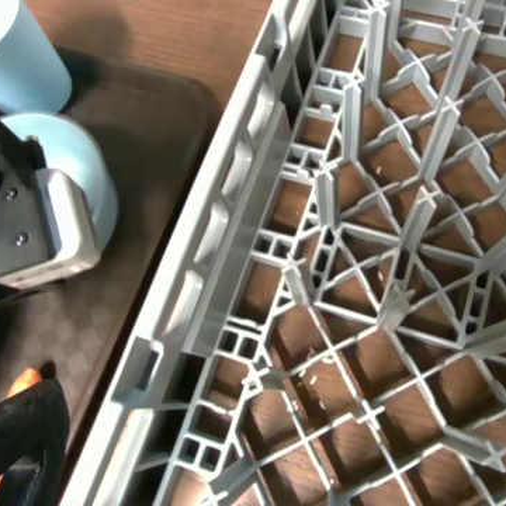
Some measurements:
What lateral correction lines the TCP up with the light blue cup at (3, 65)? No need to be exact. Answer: 198 mm to the left, roughly.
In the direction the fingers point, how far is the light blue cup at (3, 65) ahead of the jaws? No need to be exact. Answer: Approx. 246 mm.
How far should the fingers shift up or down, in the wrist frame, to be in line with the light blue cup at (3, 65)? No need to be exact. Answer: Move 59 mm up.
